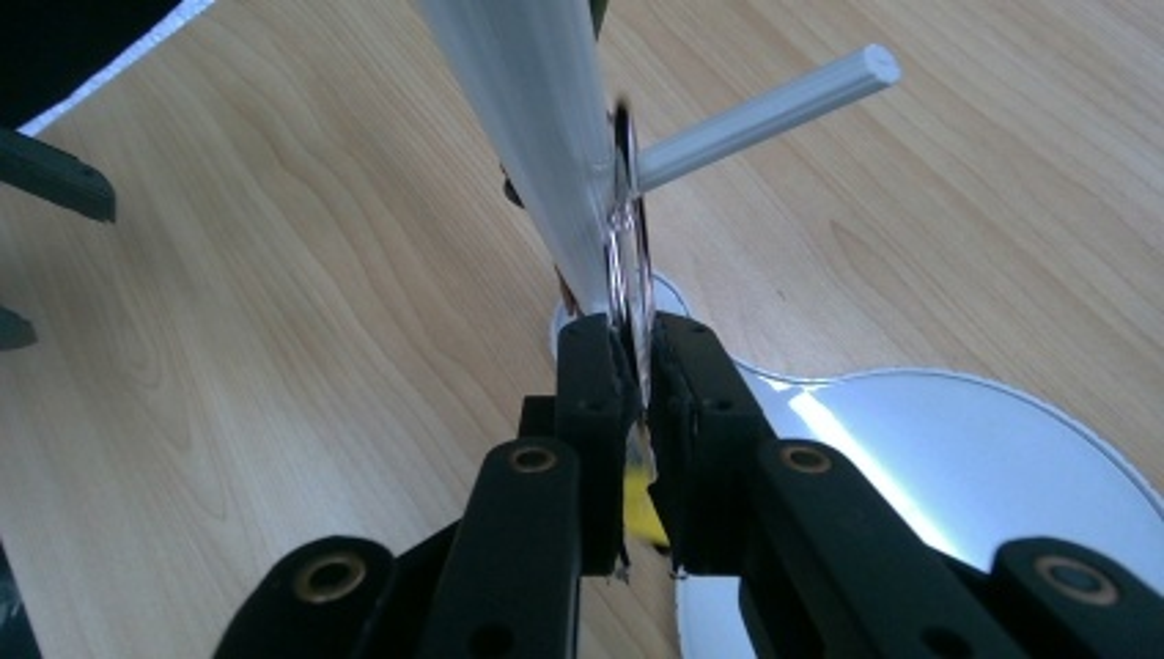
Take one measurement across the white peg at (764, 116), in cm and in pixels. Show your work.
Physical size ≈ 4.2 cm
Endpoints: (640, 172), (893, 59)
Size in pixels = √((893 - 640)² + (172 - 59)²) = 277 px
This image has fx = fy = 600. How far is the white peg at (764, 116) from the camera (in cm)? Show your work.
Depth = focal length × physical size / size in pixels = 600 × 4.2 / 277 = 9.1 cm
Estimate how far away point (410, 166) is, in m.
0.292
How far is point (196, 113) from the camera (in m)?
0.325
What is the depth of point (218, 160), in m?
0.314
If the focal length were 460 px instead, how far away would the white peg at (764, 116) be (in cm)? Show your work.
Depth = focal length × physical size / size in pixels = 460 × 4.2 / 277 = 7.0 cm
